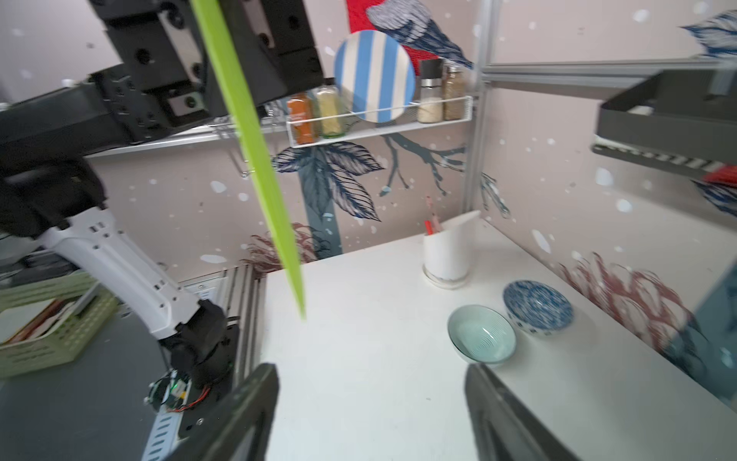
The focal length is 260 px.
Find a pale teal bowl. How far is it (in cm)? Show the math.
Position in the image: (480, 332)
Opposite edges: (448, 334), (514, 334)
Apparent size = 514 − 448 = 66 px
True size ≈ 11.2 cm
Depth = focal length × true size ÷ apparent size = 260 × 11.2 ÷ 66 = 44.1 cm
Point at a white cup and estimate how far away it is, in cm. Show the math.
Position in the image: (449, 245)
Opposite edges: (442, 287), (453, 218)
Apparent size = √((453 − 442)² + (287 − 218)²) = 70 px
True size ≈ 16.3 cm
Depth = focal length × true size ÷ apparent size = 260 × 16.3 ÷ 70 = 60.5 cm
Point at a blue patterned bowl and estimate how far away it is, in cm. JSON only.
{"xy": [541, 311], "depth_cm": 53.4}
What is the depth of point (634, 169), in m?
0.468
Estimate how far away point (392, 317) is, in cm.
57.0
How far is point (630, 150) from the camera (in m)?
0.338
